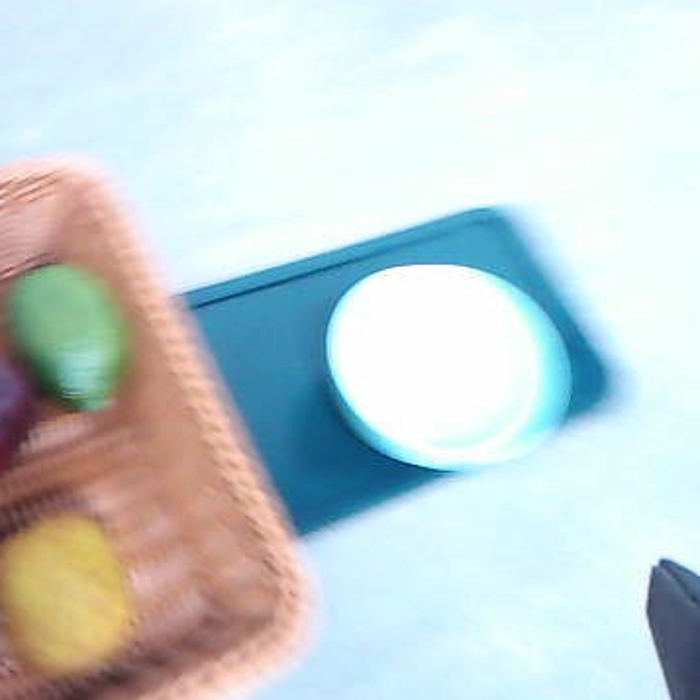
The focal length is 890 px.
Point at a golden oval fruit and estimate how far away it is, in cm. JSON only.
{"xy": [63, 593], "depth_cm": 38.3}
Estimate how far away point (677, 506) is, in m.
0.537
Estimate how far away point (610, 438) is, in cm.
55.1
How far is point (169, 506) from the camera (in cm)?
46.1
